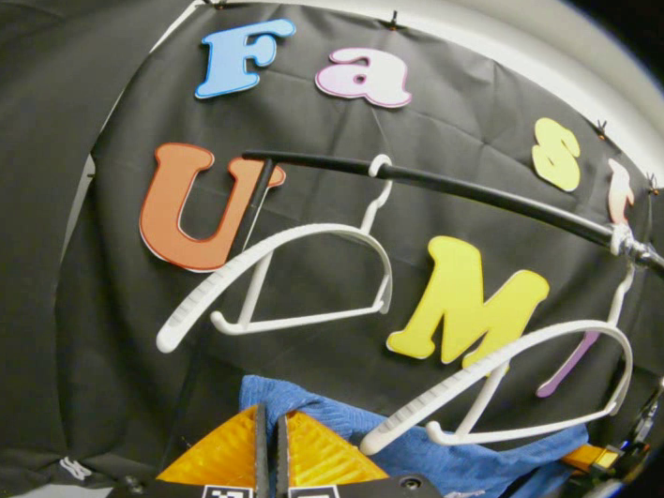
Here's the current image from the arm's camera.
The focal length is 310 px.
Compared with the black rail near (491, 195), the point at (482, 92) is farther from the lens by 383 mm.
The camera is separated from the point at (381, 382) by 561 mm.
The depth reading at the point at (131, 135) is 519 mm.
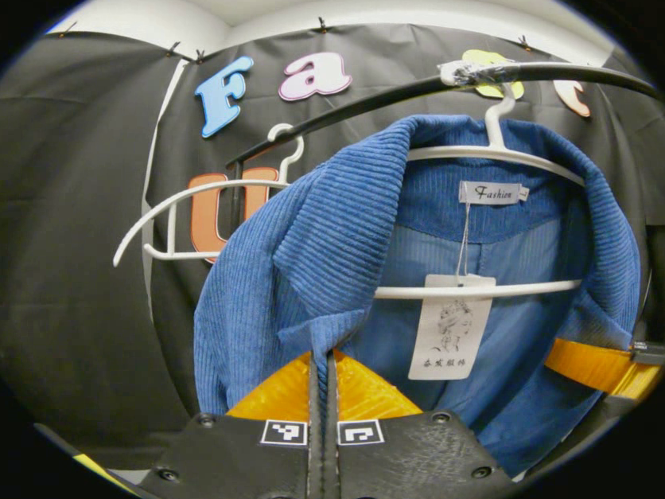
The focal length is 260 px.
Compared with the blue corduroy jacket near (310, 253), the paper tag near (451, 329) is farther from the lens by 34 mm.
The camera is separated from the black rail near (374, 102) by 178 mm.
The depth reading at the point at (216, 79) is 589 mm.
